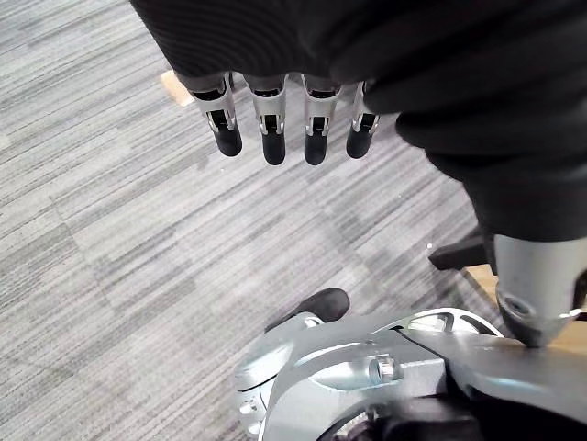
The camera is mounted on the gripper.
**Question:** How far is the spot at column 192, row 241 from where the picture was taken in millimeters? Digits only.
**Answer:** 567

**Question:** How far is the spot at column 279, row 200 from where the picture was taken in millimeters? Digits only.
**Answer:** 604

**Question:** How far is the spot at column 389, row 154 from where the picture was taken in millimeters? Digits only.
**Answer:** 653

